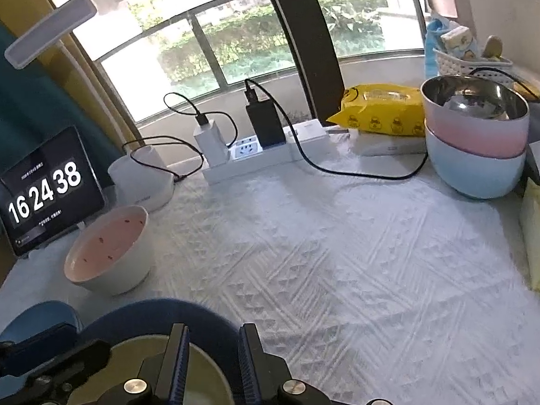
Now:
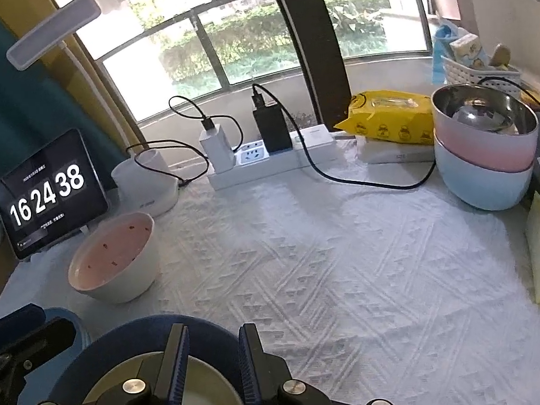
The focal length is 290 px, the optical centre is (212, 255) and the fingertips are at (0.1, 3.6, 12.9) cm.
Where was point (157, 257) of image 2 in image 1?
[151, 250]
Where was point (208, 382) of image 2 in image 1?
[197, 366]
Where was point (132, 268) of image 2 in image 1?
[126, 260]
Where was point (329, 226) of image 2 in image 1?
[322, 216]
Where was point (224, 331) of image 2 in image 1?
[211, 312]
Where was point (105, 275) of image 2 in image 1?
[100, 267]
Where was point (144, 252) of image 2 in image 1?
[139, 245]
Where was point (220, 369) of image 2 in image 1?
[207, 351]
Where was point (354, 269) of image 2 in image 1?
[346, 258]
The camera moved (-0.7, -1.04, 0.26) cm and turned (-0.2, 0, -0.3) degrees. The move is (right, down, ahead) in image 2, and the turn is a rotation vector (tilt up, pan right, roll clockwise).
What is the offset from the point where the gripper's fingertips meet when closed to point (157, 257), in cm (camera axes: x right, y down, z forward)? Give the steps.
In image 1: (151, 250)
Lens distortion: small
Corrected for the turn = (151, 250) rotated by (0.2, 0, 0.3) degrees = (151, 249)
Parallax in y = 249 - 257 = -8 px, too small to triangulate
Estimated depth ≈ 31.1 cm
Right of the camera = (x - centre x) × depth / focal length = (157 - 212) × 31.1 / 290 = -5.9 cm
Down from the camera = (y - centre y) × depth / focal length = (257 - 255) × 31.1 / 290 = 0.2 cm
From the fingertips = (right, down, depth) - fingertips = (-5.9, 0.2, 31.1) - (0.1, 3.6, 12.9) = (-6.0, -3.4, 18.2) cm
If I closed now, would that point be between the fingertips? no
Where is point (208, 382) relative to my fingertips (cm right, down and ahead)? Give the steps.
In image 1: (197, 366)
Lens distortion: too large to triangulate
Estimated depth ≈ 14.7 cm
Right of the camera ≈ -0.2 cm
Down from the camera ≈ 6.9 cm
From the fingertips = (right, down, depth) - fingertips = (-0.2, 6.9, 14.7) - (0.1, 3.6, 12.9) = (-0.3, 3.3, 1.8) cm
If I closed now, would that point be between the fingertips? no
